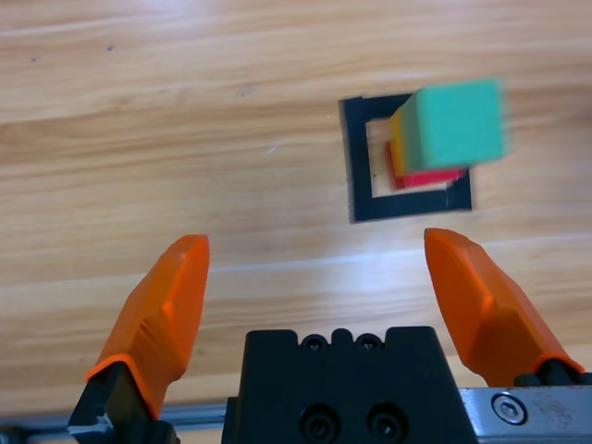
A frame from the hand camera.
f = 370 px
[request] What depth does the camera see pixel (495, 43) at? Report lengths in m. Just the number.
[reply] 0.298
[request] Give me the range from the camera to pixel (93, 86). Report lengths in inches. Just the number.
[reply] 12.2
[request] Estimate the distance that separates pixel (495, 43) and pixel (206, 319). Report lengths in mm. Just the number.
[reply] 334
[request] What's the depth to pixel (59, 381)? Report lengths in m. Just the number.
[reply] 0.316
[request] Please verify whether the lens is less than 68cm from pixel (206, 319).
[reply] Yep.
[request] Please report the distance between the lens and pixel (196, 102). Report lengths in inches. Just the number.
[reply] 12.1
